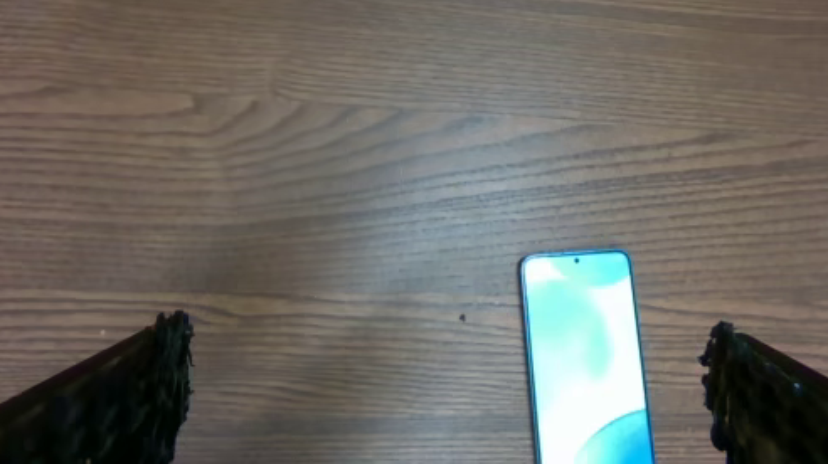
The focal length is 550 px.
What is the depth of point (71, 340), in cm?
30.9
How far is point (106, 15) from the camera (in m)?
0.348
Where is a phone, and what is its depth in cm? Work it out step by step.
Position in the image: (581, 321)
Edge pixels: (529, 364), (640, 354)
Size in the image = √((640 - 529)² + (364 - 354)²) = 111 px
Actual size ≈ 7.3 cm
Depth = focal length · actual size / size in the image = 550 · 7.3 / 111 = 36.2 cm
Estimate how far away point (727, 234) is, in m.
0.385
